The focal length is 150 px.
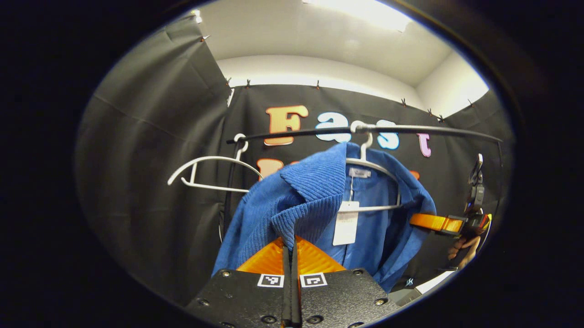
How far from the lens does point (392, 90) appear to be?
1.44 metres

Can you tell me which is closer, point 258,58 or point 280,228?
point 280,228

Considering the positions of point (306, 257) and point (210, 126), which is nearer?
point (306, 257)

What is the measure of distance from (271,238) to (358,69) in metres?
2.37

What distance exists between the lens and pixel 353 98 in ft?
2.82

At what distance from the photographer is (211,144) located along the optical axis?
826mm

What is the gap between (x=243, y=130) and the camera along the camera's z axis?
0.93 m

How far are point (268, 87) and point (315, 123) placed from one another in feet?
1.80

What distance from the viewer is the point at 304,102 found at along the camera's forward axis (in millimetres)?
914

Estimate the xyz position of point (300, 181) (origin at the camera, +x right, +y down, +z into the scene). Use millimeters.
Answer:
(10, 19, 156)

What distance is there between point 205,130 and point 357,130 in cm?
83.0

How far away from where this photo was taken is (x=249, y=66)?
136.5 centimetres

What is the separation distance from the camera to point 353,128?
265 mm

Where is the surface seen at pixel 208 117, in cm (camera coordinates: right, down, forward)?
(-52.0, -35.3, 77.0)

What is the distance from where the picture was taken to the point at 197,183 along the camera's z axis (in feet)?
2.25

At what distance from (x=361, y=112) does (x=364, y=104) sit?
0.10m

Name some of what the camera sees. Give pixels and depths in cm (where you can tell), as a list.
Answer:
- black upright post [228, 191]: 40.1 cm
- blue corduroy jacket [315, 191]: 14.3 cm
- black rail [410, 130]: 21.5 cm
- empty white hanger [205, 173]

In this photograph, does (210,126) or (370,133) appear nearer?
(370,133)
